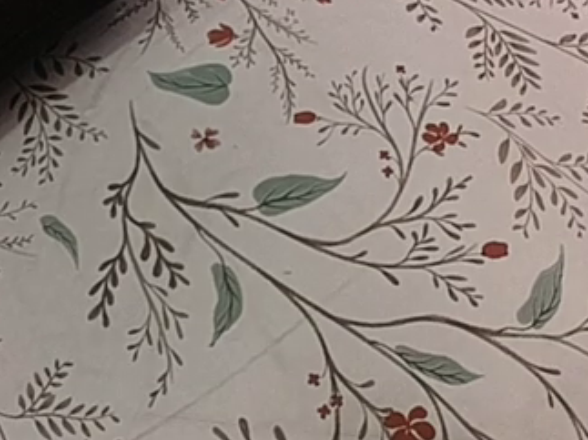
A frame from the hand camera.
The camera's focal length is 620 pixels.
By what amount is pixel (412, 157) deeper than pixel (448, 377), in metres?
roughly 0.030 m
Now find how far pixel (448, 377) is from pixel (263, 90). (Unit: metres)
roughly 0.126 m
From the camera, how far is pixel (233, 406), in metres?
roughly 0.190 m
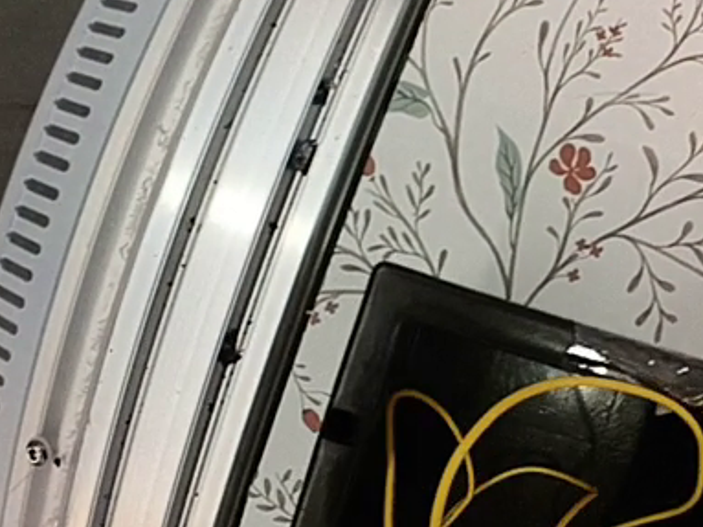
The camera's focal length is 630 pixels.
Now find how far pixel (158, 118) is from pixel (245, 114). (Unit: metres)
roughly 0.033 m
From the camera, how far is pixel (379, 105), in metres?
roughly 0.211 m
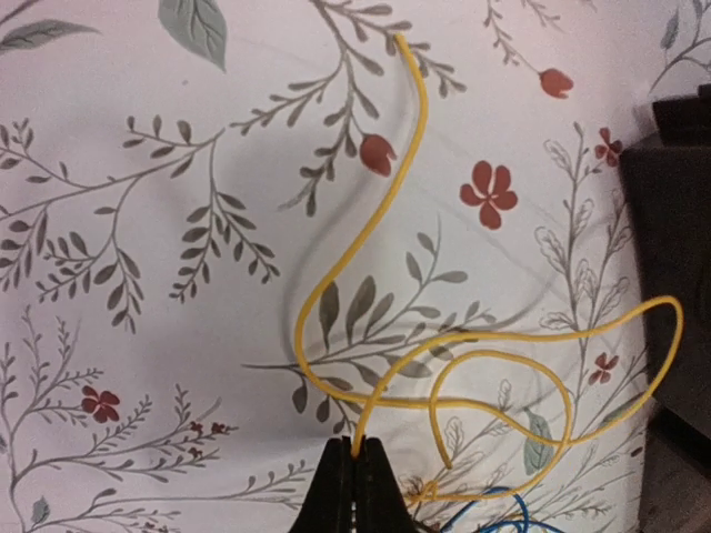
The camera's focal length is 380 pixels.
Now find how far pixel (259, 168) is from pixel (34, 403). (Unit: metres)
roughly 0.109 m
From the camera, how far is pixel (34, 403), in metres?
roughly 0.090 m
